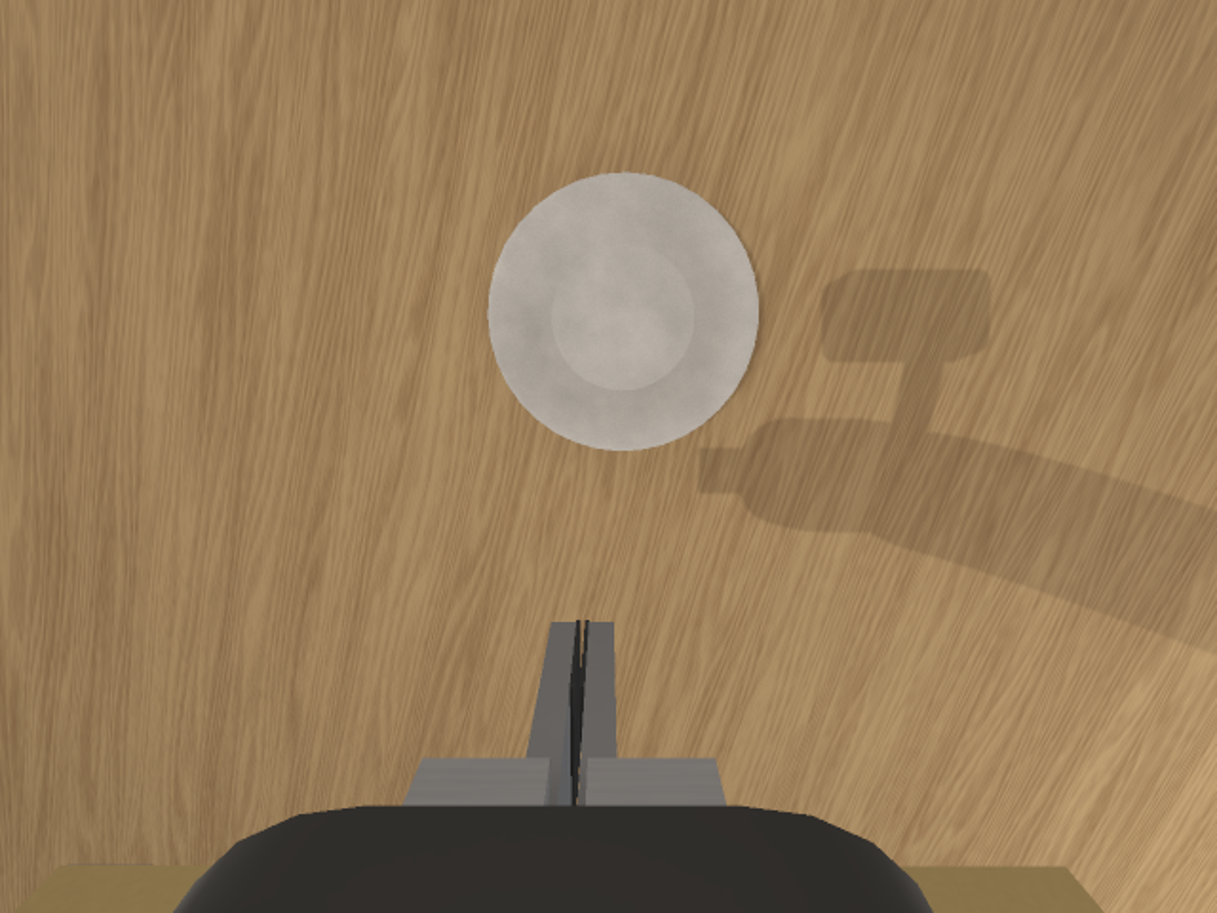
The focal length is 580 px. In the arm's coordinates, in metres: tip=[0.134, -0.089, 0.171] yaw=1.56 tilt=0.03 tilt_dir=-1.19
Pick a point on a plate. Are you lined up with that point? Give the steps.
Plate: at (622, 310)
Spot straight below the gripper: (611, 432)
Error right in the picture ≈ 0.005 m
Error up in the picture ≈ 0.065 m
Picture right, in the arm's axes = (cos(yaw), sin(yaw)) = (cos(1.56), sin(1.56)) = (0.011, 1.000)
Picture up, in the arm's axes = (-sin(yaw), cos(yaw)) = (-1.000, 0.011)
Move = error right · picture right + error up · picture up = 0.005 · (0.011, 1.000) + 0.065 · (-1.000, 0.011) = (-0.065, 0.006) m
Target = tip + move = (0.134, -0.089) + (-0.065, 0.006) = (0.069, -0.083) m
Length of the move = √((-0.065)² + 0.006²) = 0.065 m
Lined up (within 0.02 m)? 0.065 ≥ 0.02, so no
